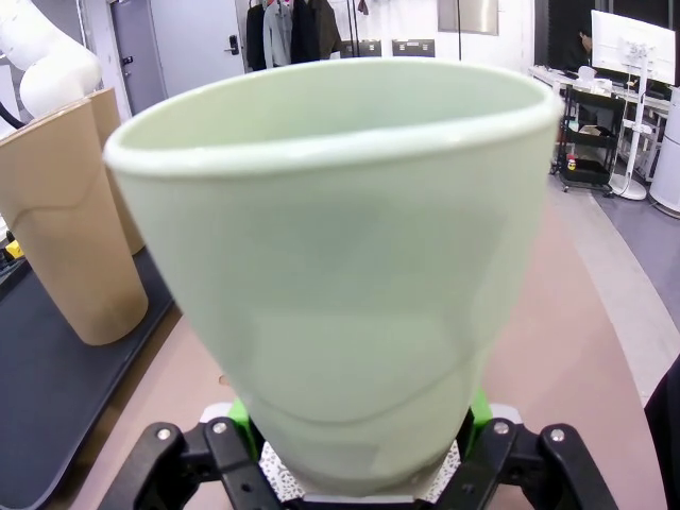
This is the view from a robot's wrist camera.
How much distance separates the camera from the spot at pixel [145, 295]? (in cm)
26.4 cm
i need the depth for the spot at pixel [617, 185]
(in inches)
86.6 in
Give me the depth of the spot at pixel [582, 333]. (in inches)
8.3 in
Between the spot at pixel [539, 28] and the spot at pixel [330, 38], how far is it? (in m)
2.138 m
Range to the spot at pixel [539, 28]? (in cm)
294.6 cm
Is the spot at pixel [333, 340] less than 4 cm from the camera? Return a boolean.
false
